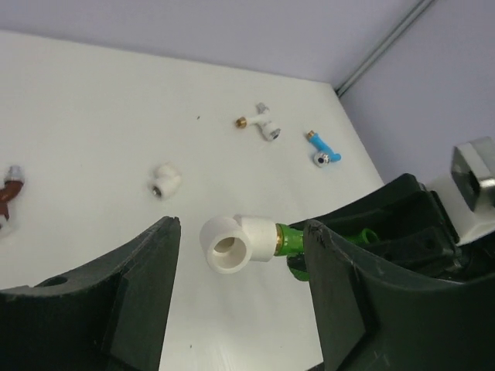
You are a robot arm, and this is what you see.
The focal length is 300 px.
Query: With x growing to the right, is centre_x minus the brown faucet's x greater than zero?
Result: Yes.
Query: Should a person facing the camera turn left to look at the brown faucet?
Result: No.
